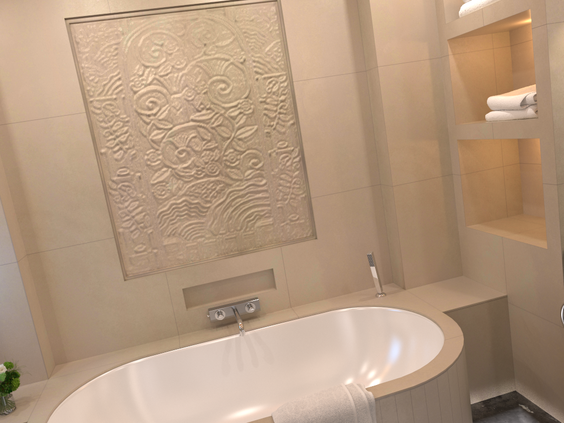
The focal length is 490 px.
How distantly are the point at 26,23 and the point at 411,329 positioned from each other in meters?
2.39

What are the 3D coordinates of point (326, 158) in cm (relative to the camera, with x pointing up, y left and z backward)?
(29, -25, -272)

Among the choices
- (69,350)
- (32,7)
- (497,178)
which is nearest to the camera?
(32,7)

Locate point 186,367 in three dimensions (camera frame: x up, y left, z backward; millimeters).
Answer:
(-799, 486, -2499)

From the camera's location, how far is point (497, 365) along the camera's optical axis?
2.53m

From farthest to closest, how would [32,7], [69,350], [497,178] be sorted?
[497,178] → [69,350] → [32,7]

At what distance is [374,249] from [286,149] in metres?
0.79

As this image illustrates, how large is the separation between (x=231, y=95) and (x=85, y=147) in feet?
2.58

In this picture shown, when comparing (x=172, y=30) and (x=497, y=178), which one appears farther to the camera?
(x=497, y=178)

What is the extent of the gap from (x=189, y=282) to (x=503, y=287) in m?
1.64

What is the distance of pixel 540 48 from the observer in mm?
1960

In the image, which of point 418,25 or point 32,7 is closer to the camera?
point 32,7

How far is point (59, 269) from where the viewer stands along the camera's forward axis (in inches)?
97.4

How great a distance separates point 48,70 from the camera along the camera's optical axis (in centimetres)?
234

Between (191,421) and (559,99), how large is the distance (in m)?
2.22

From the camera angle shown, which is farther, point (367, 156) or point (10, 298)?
point (367, 156)

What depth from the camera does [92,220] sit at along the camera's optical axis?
8.13ft

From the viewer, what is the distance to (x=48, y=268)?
96.9 inches

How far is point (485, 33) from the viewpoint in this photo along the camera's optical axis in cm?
254

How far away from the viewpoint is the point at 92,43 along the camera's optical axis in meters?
2.40

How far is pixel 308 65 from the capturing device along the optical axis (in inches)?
104

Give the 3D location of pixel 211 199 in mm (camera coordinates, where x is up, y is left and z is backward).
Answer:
(64, 382, -2634)

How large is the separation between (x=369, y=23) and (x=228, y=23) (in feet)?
2.42
